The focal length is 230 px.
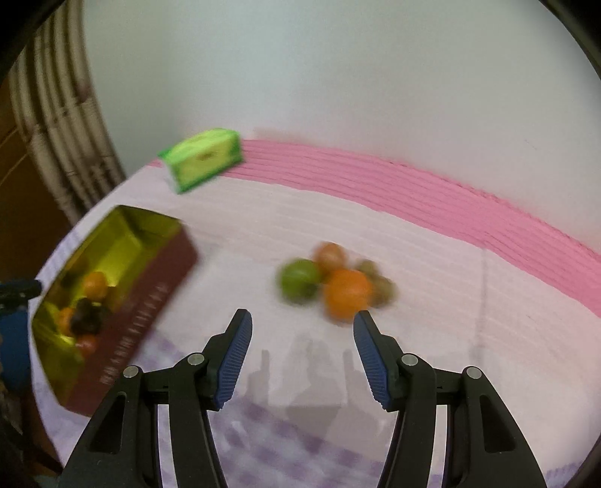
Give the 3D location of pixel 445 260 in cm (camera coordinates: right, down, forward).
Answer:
(15.7, 0.6, 21.9)

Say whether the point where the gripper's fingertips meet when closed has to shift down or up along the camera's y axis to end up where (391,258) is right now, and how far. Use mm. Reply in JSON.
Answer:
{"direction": "up", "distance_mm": 33}

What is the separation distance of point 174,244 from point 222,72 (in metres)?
0.406

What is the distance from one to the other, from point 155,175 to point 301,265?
427mm

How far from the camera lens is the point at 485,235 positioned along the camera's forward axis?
236mm

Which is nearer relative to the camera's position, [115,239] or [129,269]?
[129,269]

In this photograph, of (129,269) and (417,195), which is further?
(417,195)

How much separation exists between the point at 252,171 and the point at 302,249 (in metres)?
0.198

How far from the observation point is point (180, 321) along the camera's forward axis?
7.62 inches

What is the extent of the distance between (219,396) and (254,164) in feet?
1.247

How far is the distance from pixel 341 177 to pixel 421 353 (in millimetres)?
262

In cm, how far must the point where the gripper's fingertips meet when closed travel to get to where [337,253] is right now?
8.5

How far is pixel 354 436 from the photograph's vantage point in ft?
0.411

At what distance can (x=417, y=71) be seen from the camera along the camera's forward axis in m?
0.225

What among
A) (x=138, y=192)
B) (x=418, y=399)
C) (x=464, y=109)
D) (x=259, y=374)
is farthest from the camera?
(x=138, y=192)

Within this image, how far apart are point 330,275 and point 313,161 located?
244 mm

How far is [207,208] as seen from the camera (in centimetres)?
30.5

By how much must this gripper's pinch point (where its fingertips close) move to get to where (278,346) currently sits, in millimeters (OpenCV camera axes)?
(-20, 37, 47)

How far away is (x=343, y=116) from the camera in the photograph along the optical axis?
33.9 cm

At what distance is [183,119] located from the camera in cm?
49.3

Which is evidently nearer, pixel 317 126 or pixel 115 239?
pixel 115 239

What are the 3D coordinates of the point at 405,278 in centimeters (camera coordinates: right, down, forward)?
(10.2, 2.3, 20.9)

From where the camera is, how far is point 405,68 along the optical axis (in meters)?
0.230

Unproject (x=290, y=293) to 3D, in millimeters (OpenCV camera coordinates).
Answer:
(-9, 31, 186)

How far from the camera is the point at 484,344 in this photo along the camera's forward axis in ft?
0.499

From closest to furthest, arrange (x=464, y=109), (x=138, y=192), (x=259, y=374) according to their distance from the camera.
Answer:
(x=259, y=374) < (x=464, y=109) < (x=138, y=192)

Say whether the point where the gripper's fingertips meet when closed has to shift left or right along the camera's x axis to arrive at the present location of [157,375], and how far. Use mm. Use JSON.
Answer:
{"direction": "left", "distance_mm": 56}
